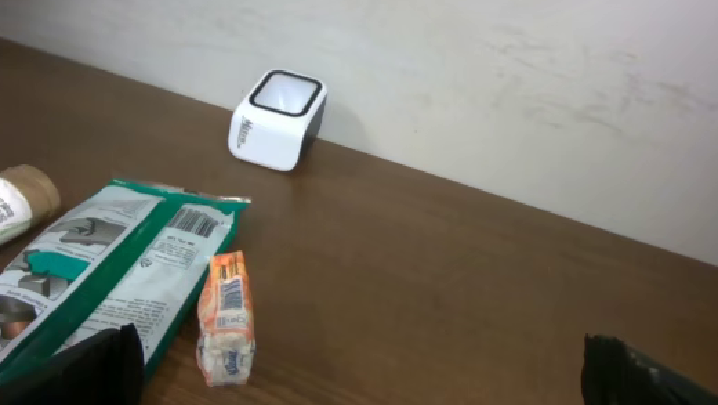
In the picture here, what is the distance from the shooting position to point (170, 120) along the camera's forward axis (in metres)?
0.60

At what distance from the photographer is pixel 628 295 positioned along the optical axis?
48.0cm

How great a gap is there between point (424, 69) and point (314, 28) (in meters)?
0.16

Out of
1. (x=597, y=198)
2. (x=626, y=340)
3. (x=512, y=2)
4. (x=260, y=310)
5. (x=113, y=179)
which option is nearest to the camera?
(x=260, y=310)

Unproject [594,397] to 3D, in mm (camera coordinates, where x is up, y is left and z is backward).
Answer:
(-39, -48, -92)

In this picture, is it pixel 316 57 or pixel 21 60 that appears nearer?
pixel 316 57

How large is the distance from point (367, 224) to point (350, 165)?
0.470ft

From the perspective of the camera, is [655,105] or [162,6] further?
[162,6]

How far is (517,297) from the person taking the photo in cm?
43.0

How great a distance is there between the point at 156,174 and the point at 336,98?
0.27 meters

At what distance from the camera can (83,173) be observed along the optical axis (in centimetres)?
45.0

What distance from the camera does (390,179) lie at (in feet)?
1.95

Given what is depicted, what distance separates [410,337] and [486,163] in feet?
1.09

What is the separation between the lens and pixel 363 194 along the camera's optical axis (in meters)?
0.55

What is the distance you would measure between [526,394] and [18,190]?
16.09 inches

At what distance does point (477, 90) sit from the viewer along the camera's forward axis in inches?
22.69

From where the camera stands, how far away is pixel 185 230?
0.38m

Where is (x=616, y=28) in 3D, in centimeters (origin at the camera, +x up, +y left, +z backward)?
(19.8, -29.2, -50.5)

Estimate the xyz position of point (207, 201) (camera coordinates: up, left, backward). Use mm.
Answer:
(1, 144, -424)

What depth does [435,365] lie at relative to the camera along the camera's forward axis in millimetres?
335

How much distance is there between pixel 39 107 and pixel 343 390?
0.53 metres

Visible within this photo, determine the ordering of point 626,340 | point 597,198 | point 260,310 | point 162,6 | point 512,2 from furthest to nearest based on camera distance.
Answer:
point 162,6, point 597,198, point 512,2, point 626,340, point 260,310

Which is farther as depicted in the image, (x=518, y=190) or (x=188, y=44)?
(x=188, y=44)
